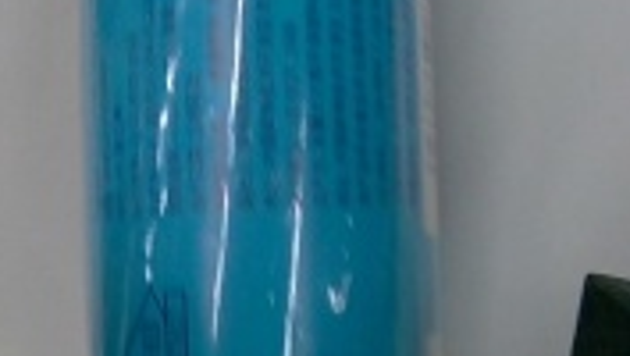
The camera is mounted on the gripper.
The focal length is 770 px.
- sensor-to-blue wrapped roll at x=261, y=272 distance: 0.105 m.
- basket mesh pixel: Can't see any basket mesh.
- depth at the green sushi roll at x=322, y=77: No green sushi roll in this image.
